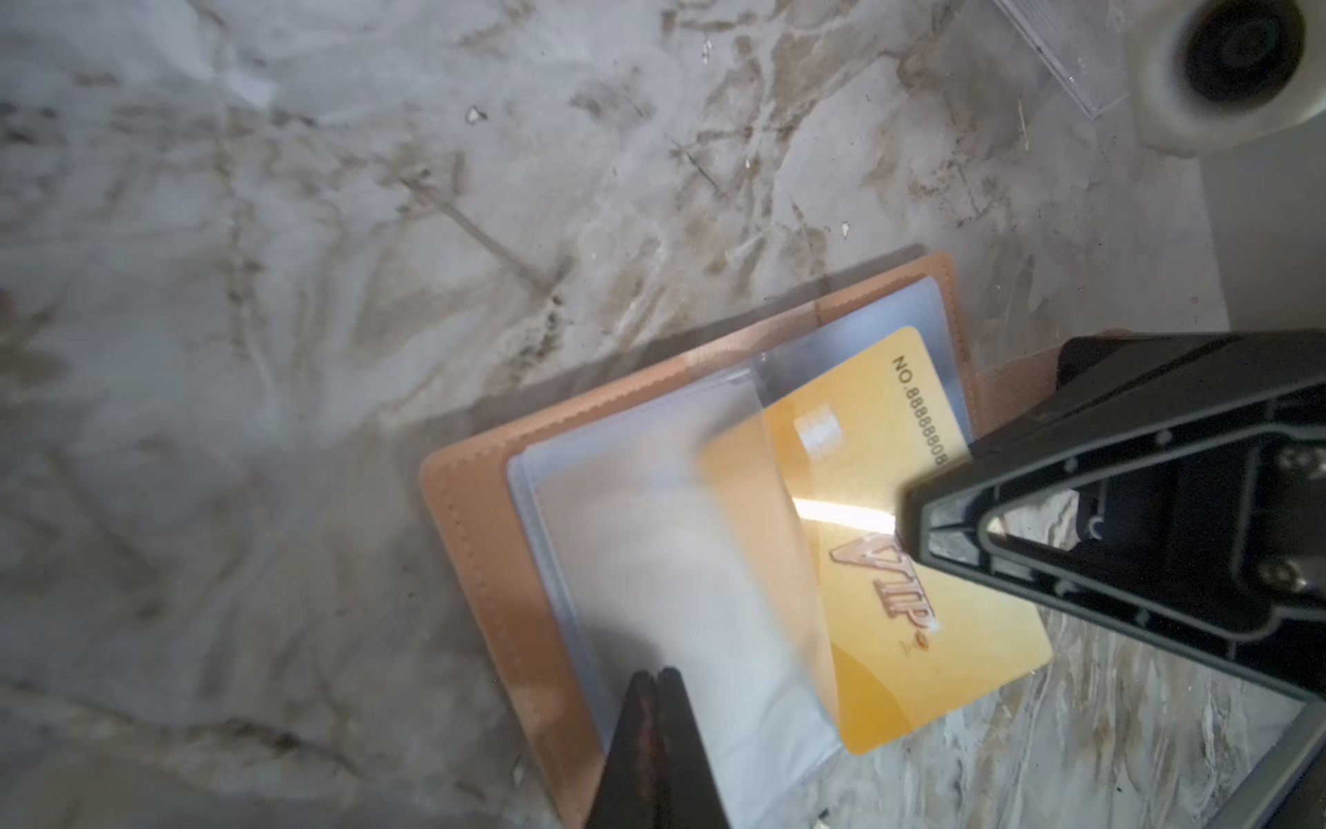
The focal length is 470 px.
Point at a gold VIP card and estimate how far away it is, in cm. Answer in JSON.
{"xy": [932, 640], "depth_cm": 11.0}
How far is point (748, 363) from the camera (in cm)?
11.9
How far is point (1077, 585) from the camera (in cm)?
10.3
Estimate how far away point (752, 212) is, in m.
0.123
